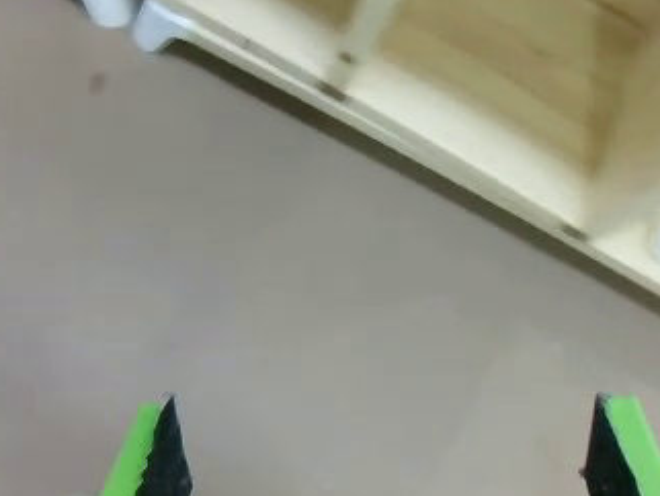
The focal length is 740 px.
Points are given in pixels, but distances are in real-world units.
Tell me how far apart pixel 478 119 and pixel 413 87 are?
5.0cm

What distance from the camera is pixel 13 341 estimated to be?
44.5 cm

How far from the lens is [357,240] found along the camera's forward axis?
1.697ft

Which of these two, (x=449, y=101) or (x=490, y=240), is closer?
(x=449, y=101)

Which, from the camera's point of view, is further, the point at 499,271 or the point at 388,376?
the point at 499,271

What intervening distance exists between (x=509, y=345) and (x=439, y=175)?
0.136m

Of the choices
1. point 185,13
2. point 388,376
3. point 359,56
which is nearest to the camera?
point 359,56

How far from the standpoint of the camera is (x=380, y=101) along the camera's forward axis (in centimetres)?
47.0

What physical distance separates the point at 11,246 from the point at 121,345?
0.099 metres

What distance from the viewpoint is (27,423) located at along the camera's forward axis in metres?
0.435

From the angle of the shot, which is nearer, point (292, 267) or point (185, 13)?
point (185, 13)

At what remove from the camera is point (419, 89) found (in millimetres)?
480

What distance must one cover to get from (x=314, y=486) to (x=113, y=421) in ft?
0.445

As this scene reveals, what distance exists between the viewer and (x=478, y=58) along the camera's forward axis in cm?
49.7

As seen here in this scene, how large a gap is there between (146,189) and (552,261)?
0.997ft

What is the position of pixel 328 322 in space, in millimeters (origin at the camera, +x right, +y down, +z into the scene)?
(-1, 51, 498)

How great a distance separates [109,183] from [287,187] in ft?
0.406

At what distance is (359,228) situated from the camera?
0.520m

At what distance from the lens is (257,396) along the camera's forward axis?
0.474 meters

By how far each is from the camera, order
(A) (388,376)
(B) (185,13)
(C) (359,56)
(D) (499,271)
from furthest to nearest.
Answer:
(D) (499,271), (A) (388,376), (B) (185,13), (C) (359,56)

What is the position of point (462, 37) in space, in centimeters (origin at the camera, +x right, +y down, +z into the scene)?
(9.2, -14.7, 49.8)

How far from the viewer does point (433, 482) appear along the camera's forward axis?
0.485 meters

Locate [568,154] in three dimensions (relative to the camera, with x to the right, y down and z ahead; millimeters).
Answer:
(167, -65, 497)
